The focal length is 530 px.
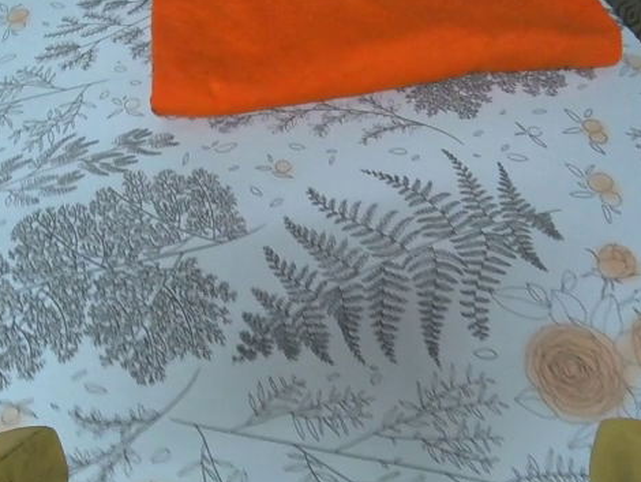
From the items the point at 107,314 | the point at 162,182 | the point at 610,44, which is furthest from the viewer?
the point at 610,44

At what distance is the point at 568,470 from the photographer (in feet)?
0.637

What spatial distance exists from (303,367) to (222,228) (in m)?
0.076

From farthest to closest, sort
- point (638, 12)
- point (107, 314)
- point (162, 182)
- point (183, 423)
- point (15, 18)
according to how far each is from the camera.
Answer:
point (638, 12)
point (15, 18)
point (162, 182)
point (107, 314)
point (183, 423)

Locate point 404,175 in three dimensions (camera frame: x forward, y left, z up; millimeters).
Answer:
(263, -41, 32)

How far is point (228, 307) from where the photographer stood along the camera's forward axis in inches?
8.97

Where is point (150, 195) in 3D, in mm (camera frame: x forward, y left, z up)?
(258, 82, 22)

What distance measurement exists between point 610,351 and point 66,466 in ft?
0.673

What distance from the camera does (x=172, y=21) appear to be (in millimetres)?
291

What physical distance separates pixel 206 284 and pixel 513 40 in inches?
7.96

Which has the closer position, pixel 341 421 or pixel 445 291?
pixel 341 421

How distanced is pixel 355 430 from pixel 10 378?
5.50 inches

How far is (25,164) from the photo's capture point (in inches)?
10.56

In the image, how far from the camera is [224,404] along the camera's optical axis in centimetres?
20.7

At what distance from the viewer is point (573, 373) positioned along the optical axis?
0.697ft

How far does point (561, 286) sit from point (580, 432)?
6.2cm

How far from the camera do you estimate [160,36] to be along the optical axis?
286 millimetres

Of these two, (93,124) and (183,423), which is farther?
(93,124)

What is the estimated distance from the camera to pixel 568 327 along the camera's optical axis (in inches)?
8.75

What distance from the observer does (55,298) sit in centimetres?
23.0

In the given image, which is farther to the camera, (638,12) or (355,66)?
(638,12)

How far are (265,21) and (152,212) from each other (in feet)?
0.409

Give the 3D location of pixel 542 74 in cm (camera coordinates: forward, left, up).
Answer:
(29.7, -12.4, 9.3)
